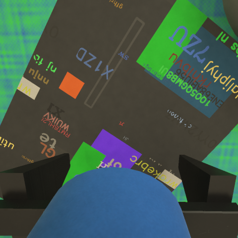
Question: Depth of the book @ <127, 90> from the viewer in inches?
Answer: 4.8

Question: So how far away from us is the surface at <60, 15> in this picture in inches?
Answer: 4.4

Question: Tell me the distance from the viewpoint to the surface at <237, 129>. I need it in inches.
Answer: 5.4

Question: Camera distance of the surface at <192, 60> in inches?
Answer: 4.3

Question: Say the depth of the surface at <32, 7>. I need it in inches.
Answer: 5.2

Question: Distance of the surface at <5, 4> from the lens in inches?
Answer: 5.3

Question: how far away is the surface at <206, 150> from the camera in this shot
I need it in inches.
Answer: 5.0

